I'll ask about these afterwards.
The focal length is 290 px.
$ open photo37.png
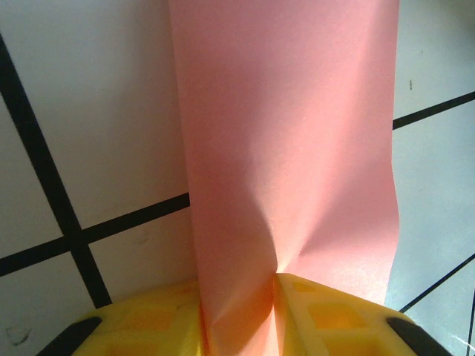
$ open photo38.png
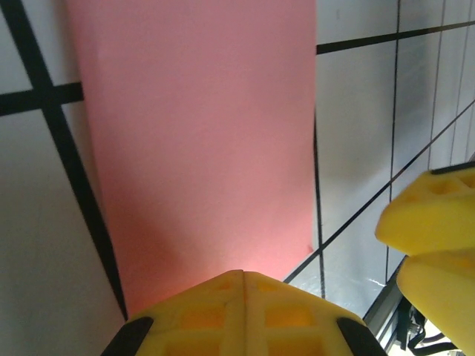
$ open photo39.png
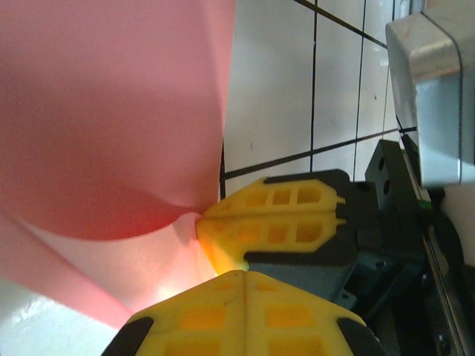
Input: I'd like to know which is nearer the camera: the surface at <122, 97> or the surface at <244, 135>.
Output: the surface at <122, 97>
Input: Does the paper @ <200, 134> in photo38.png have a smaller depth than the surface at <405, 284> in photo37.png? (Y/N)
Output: Y
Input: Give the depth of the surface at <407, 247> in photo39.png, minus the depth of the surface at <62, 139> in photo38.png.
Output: 33 mm
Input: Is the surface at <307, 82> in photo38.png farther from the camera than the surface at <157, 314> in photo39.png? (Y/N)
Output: Y
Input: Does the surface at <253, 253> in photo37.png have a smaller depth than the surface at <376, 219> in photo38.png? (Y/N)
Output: Y
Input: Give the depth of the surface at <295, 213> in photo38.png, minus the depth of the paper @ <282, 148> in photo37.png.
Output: 50 mm
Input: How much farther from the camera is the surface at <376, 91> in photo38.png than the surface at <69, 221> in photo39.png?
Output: 79 mm
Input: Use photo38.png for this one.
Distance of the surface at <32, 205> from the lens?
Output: 63 mm
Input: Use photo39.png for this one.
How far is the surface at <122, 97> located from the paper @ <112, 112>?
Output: 7 mm
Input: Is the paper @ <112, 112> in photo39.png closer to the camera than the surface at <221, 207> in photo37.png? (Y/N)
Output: N
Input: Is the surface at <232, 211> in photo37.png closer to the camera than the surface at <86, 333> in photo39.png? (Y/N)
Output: Y
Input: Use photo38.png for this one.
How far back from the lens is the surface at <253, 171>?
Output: 111 mm
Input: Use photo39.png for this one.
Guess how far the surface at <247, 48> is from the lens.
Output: 153 mm
